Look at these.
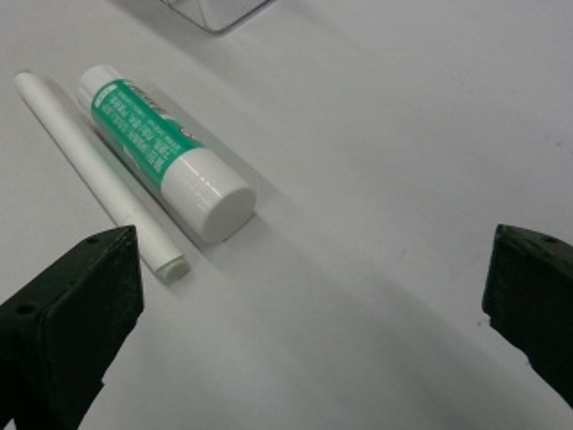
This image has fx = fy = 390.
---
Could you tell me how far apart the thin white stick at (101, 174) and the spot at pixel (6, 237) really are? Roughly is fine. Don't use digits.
two inches

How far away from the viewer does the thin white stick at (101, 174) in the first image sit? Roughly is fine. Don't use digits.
six inches

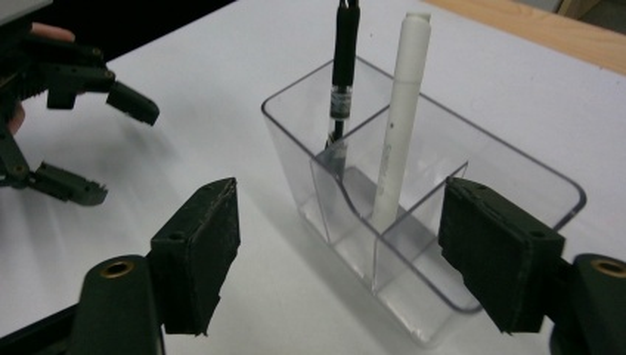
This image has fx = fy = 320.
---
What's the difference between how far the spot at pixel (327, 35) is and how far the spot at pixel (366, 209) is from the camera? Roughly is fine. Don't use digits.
five inches

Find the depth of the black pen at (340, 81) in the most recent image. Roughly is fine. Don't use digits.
seven inches

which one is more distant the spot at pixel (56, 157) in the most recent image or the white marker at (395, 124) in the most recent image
the spot at pixel (56, 157) in the most recent image

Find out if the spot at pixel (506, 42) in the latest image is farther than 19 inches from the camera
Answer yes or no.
no

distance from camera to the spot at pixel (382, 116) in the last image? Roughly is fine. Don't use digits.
seven inches

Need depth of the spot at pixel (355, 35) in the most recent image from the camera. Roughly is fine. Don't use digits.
six inches

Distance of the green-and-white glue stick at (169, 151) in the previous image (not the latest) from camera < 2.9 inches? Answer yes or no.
no

